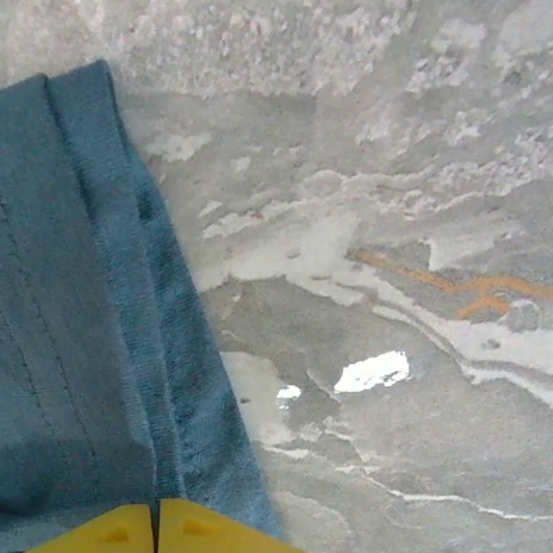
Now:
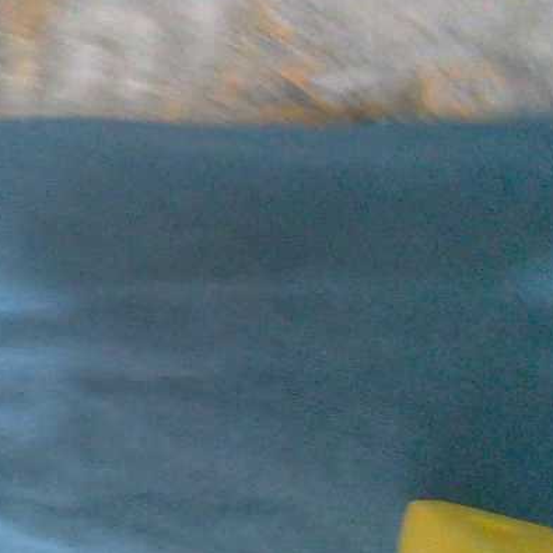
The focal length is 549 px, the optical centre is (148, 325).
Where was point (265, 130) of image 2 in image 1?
out of view
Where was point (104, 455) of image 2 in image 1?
out of view
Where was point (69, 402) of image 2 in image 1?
out of view
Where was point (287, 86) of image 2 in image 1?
out of view
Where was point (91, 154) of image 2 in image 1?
out of view
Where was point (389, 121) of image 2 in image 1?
out of view
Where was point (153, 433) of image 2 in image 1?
out of view
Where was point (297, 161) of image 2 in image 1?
out of view
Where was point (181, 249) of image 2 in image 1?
out of view
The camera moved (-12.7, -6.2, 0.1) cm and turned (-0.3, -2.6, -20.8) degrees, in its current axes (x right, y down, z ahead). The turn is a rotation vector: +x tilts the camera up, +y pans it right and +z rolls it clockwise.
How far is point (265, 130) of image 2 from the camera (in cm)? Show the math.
In image 1: out of view, so can't triangulate
Depth: about 10.1 cm
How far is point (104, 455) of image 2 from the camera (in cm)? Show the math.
In image 1: out of view, so can't triangulate
Depth: about 13.4 cm
